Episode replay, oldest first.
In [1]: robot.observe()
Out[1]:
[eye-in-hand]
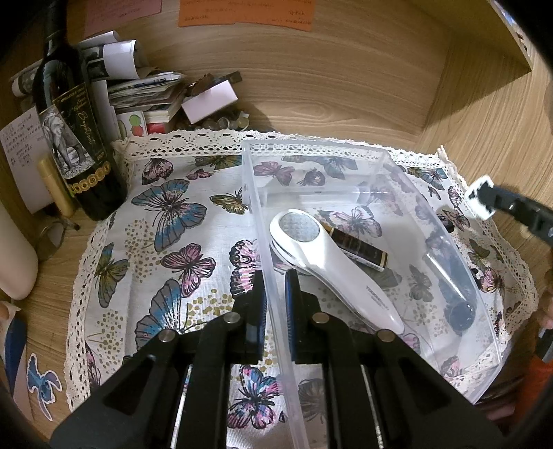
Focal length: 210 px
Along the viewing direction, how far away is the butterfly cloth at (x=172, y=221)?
Approx. 198 mm.
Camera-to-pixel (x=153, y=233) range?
Approx. 188 mm.
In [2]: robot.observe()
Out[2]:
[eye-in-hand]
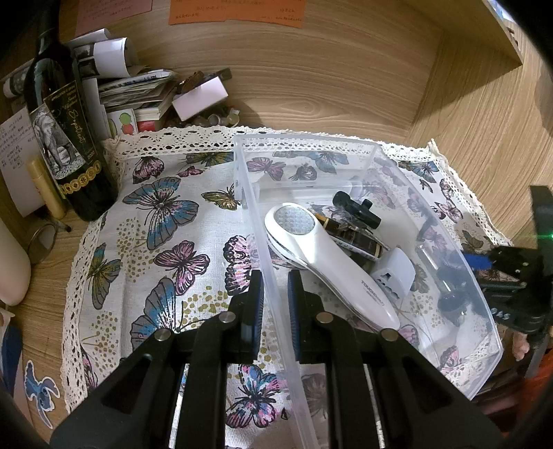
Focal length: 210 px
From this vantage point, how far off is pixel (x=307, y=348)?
Approx. 66 mm.
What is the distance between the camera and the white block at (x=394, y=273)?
Approx. 150 mm.
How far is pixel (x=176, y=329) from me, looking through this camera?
Approx. 130 mm.
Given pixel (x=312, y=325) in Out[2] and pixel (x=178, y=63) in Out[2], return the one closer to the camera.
Pixel (x=312, y=325) in Out[2].
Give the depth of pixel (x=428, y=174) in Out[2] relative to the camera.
Approx. 341 mm.
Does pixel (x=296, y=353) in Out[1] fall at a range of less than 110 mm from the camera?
Yep.
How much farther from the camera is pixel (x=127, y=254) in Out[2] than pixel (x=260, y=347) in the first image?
93 mm.
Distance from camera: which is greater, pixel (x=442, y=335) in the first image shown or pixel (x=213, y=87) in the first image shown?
Pixel (x=213, y=87) in the first image shown.
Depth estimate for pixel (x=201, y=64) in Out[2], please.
Approx. 242 mm.
